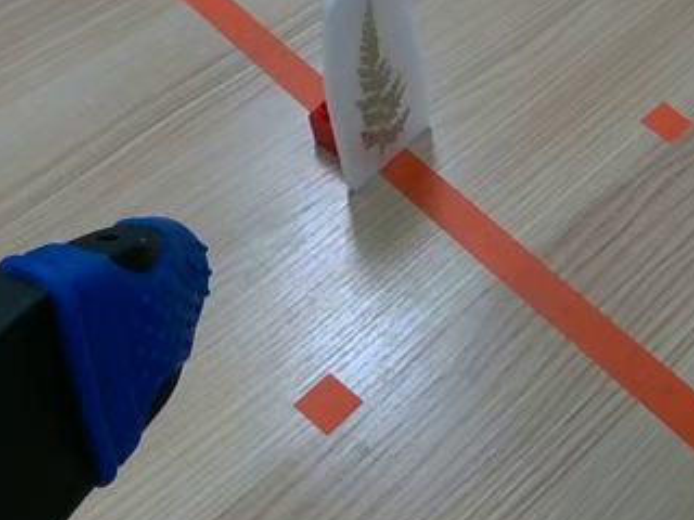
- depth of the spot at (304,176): 16in
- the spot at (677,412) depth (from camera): 13in
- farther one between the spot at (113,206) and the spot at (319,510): The spot at (113,206)
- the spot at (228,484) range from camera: 14in
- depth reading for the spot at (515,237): 15in
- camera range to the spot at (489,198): 16in
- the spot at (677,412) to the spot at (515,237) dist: 4in
